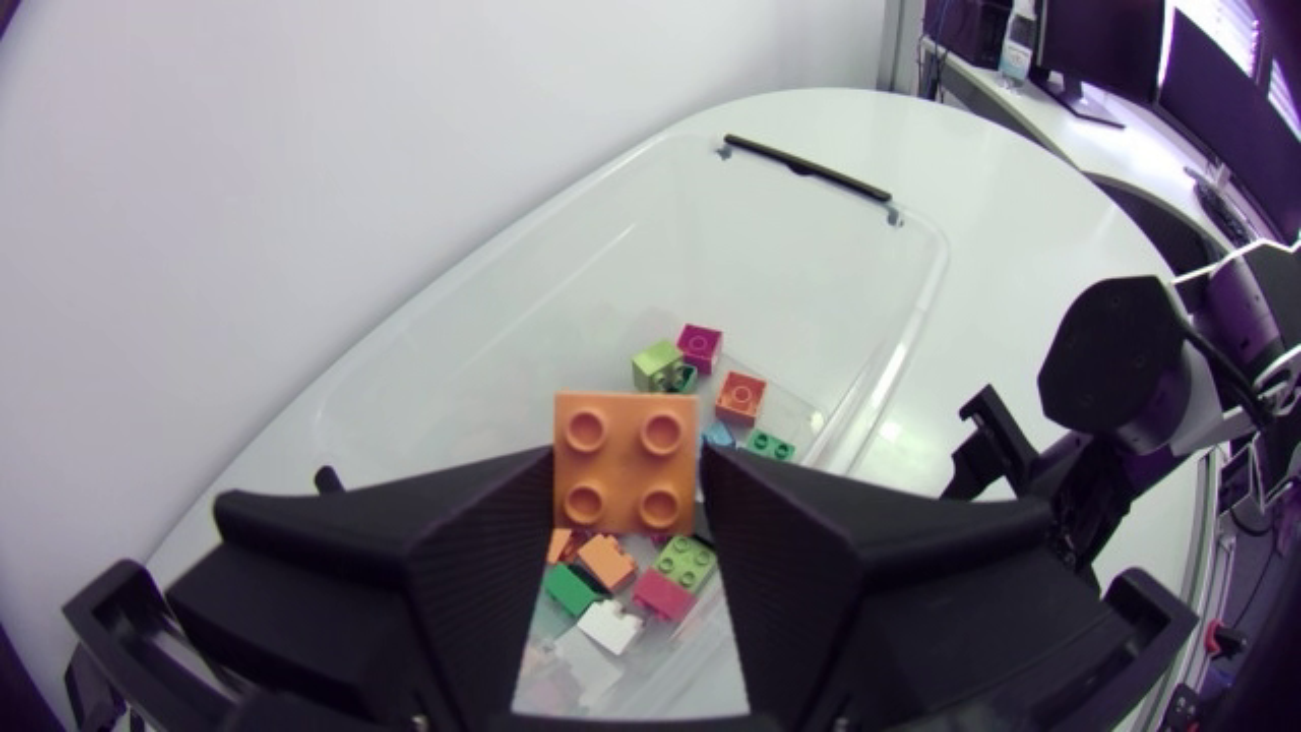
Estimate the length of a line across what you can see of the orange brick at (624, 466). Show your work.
Actual size ≈ 3.0 cm
Endpoints: (623, 531), (626, 394)
Apparent size = √((626 − 623)² + (531 − 394)²) = 137 px
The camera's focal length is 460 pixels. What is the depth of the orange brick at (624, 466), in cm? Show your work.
Distance = focal length × actual size / apparent size = 460 × 3.0 / 137 = 10.1 cm
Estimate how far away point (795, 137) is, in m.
0.594
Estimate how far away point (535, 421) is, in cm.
28.5
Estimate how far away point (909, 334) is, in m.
0.157
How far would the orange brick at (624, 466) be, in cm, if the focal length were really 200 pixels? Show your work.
Distance = focal length × actual size / apparent size = 200 × 3.0 / 137 = 4.4 cm
